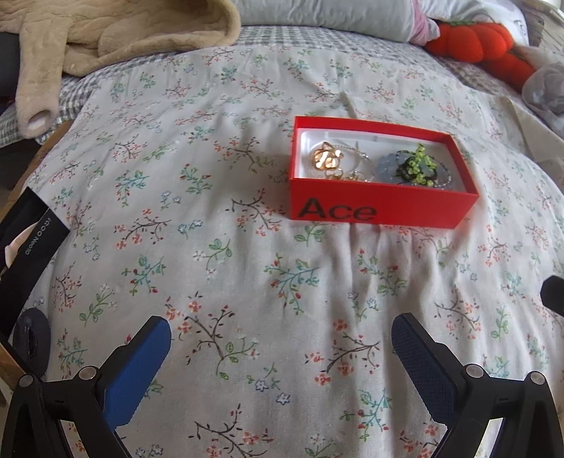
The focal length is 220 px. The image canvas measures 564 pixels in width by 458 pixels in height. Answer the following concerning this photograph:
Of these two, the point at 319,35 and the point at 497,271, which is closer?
the point at 497,271

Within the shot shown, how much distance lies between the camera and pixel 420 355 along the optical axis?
0.08 metres

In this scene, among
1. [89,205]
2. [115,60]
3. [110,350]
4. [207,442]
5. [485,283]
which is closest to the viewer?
[207,442]

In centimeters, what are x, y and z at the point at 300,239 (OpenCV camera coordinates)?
(1.6, 0.2, 23.7)

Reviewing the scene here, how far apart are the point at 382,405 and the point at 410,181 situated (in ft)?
0.63

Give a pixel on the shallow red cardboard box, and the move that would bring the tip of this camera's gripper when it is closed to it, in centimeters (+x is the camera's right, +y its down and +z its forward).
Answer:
[382, 208], offset (9.1, -6.1, 9.3)

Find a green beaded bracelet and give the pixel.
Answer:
(417,169)

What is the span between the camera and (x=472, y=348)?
0.16 m

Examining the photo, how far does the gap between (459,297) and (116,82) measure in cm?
73.1

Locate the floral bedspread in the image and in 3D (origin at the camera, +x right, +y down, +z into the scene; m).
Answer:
(246, 267), at (-0.031, 0.026, 0.221)

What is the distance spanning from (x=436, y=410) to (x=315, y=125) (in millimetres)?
265

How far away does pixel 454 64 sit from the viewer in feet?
1.80

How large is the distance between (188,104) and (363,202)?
1.137 ft

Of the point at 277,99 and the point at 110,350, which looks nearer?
the point at 110,350

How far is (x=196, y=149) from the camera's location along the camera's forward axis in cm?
29.9

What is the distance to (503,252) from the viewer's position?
0.723ft

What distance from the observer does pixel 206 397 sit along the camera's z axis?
0.16 m

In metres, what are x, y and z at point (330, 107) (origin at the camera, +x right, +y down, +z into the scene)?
(0.075, -0.204, 0.367)

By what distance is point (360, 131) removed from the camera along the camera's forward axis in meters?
0.25

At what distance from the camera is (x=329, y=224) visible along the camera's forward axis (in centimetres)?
24.6
